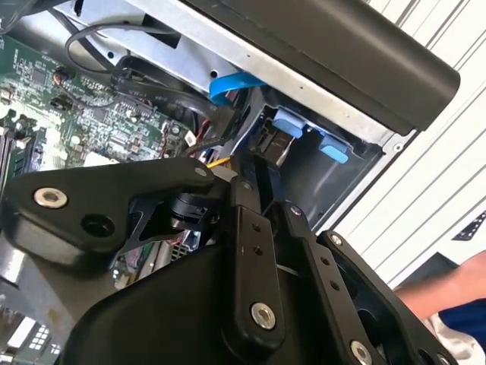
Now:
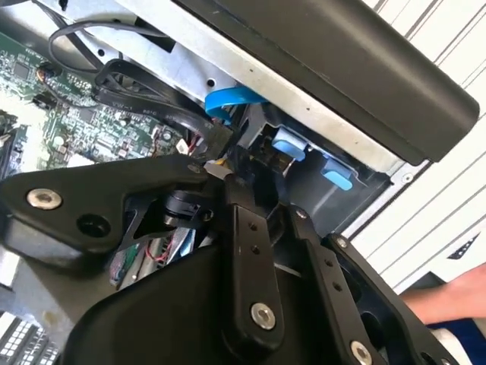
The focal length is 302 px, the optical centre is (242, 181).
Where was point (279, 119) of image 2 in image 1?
[277, 100]
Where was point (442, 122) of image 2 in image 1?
[425, 93]
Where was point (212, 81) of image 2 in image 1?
[215, 72]
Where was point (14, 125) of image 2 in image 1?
[34, 128]
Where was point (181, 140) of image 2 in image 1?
[189, 132]
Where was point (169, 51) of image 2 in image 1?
[174, 47]
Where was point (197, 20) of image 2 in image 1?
[198, 13]
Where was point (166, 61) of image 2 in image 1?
[172, 57]
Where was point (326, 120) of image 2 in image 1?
[319, 97]
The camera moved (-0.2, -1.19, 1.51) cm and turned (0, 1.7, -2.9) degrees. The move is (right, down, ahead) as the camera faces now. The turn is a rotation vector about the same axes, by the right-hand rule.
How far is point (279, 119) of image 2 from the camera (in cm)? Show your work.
In image 1: (277, 100)
Lens distortion: small
With the camera's turn undone = (277, 100) rotated by (0, -1.7, 2.9) degrees = (272, 102)
Disparity in y = 102 - 119 = -17 px
Pixels from centre = 102 - 181 = -79 px
Depth = (focal length · move down - pixels from centre · move ahead) / disparity = (302 · (-1.19) - (-79) · 1.51) / (-17) = (-359.38 - (-119.29)) / (-17) = -240.09 / (-17) = 14.1 cm
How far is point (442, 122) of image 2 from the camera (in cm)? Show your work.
In image 1: (425, 93)
Lens distortion: small
With the camera's turn undone = (425, 93) rotated by (0, -1.7, 2.9) degrees = (417, 104)
Disparity in x = 417 - 442 = -25 px
Pixels from centre = 417 - 242 = 175 px
Depth = (focal length · move right - pixels from centre · move ahead) / disparity = (302 · (-0.2) - 175 · 1.51) / (-25) = (-60.4 - 264.25) / (-25) = -324.65 / (-25) = 13.0 cm
